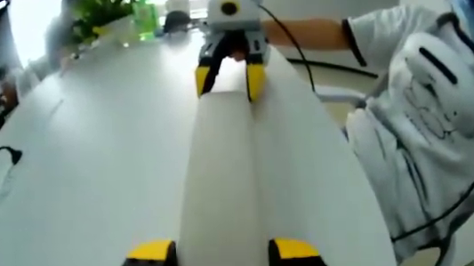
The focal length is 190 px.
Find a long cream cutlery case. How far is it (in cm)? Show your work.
Position in the image: (223, 215)
Edge pixels: (180, 221), (260, 221)
Size in pixels = 260 - 180 = 80 px
Actual size ≈ 5.0 cm
Depth = focal length * actual size / size in pixels = 190 * 5.0 / 80 = 11.9 cm
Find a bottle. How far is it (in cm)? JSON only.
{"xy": [145, 20], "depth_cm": 55.3}
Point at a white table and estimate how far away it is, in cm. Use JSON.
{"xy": [94, 180], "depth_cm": 17.4}
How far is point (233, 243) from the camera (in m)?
0.100
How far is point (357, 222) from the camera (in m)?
0.131
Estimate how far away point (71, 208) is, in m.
0.150
